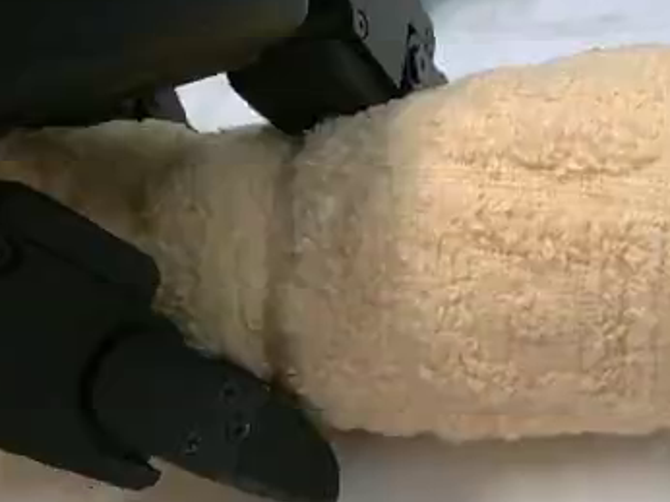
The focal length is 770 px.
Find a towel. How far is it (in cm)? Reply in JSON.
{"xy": [543, 243], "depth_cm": 10.9}
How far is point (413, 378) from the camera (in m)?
0.120
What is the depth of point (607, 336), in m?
0.110
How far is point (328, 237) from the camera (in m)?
0.121
